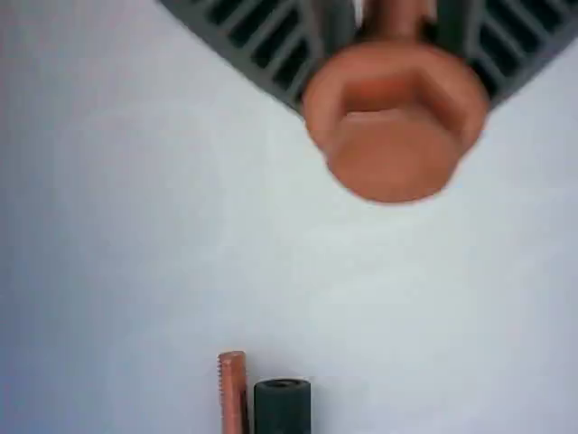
Q: What's the camera-distance offset of the surface at <39, 95> beyond the copper bolt at pixel <396, 126>? No need to be exact. Say it as you would aloud.
A: twenty-two centimetres
Q: Quick one: depth of the surface at <25, 130>? No need to be exact. Say it as you would aloud.
A: twenty-eight centimetres
Q: How much distance separates the camera from the surface at <482, 276>? No need to be exact. Say it as you would aloud.
A: twenty-nine centimetres
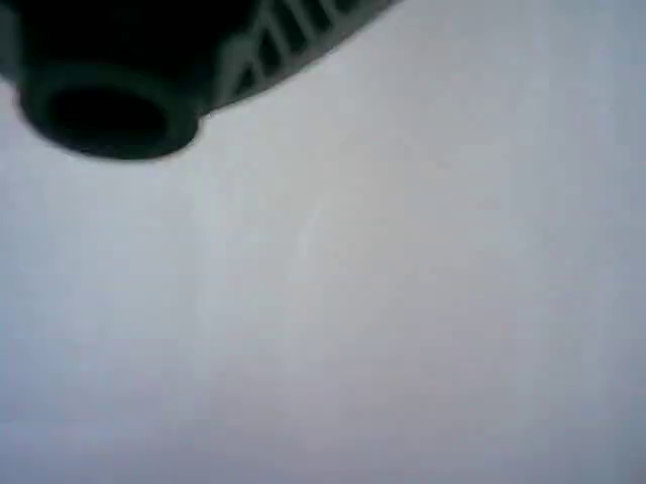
Q: Quick one: depth of the surface at <120, 256>? No need to be exact. Say it as you would aloud.
A: twenty-three centimetres
Q: How much distance separates the camera from the surface at <363, 54>? No need to be exact. Say it as you would aloud.
A: twenty-one centimetres
